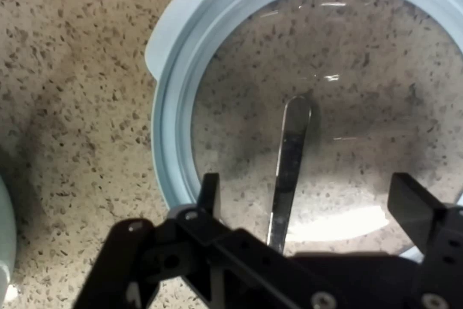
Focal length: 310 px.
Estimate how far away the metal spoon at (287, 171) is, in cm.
17.5
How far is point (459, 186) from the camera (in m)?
0.171
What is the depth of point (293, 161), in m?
0.174
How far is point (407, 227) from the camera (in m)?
0.144
